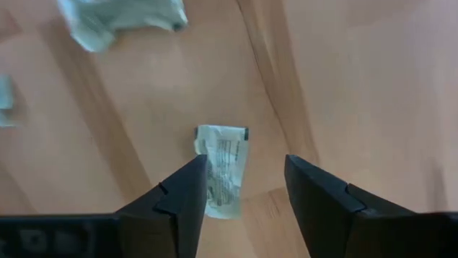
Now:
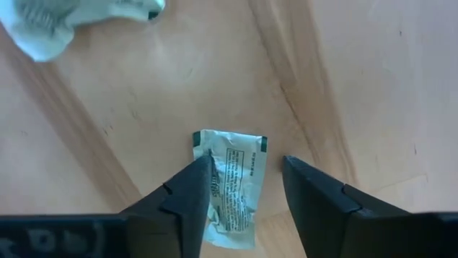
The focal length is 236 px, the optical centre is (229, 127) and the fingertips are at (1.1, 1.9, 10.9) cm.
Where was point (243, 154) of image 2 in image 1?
[230, 143]
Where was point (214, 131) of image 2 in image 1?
[208, 125]
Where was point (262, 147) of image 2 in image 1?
[245, 136]
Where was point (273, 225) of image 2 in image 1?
[253, 203]
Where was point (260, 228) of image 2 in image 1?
[243, 205]
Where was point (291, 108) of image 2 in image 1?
[272, 106]
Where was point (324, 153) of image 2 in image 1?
[298, 145]
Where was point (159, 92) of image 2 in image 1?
[173, 87]
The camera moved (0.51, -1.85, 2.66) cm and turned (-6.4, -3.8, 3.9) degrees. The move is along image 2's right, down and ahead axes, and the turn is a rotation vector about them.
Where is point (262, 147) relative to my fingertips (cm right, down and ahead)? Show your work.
Same point in image 1: (245, 136)
Lens distortion: small
With the camera's turn undone = (245, 136) rotated by (6.4, 3.8, -3.9) degrees = (261, 108)
Disparity in y = 108 − 147 = -39 px
Pixels from centre = 108 − 127 = -19 px
Depth = (focal length × move down − pixels from centre × move ahead) / disparity = (236 × (-1.85) − (-19) × 2.66) / (-39) = (-436.6 − (-50.54)) / (-39) = -386.06 / (-39) = 9.9 cm
Right of the camera = (x − centre x) × depth / focal length = (262 − 229) × 9.9 / 236 = 1.4 cm
Down from the camera = (y − centre y) × depth / focal length = (147 − 127) × 9.9 / 236 = 0.8 cm
Offset = (right, down, depth) − fingertips = (1.4, 0.8, 9.9) − (1.1, 1.9, 10.9) = (0.3, -1.1, -1.0) cm
If I closed now, would that point be between the fingertips? maybe
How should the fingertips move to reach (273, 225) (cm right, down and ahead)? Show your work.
Same point in image 1: (253, 203)
Lens distortion: small
With the camera's turn undone = (253, 203) rotated by (6.4, 3.8, -3.9) degrees = (272, 173)
Disparity in y = 173 − 225 = -52 px
Pixels from centre = 173 − 127 = 46 px
Depth = (focal length × move down − pixels from centre × move ahead) / disparity = (236 × (-1.85) − 46 × 2.66) / (-52) = (-436.6 − 122.36) / (-52) = -558.96 / (-52) = 10.7 cm
Right of the camera = (x − centre x) × depth / focal length = (273 − 229) × 10.7 / 236 = 2.0 cm
Down from the camera = (y − centre y) × depth / focal length = (225 − 127) × 10.7 / 236 = 4.4 cm
Offset = (right, down, depth) − fingertips = (2.0, 4.4, 10.7) − (1.1, 1.9, 10.9) = (0.9, 2.5, -0.2) cm
If I closed now, would that point be between the fingertips? no
